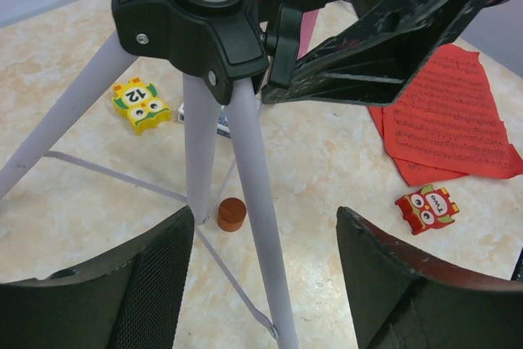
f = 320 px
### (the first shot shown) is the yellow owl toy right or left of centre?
left

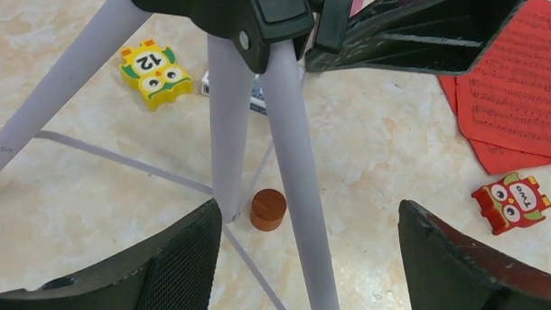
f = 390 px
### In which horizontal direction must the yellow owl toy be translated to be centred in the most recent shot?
right

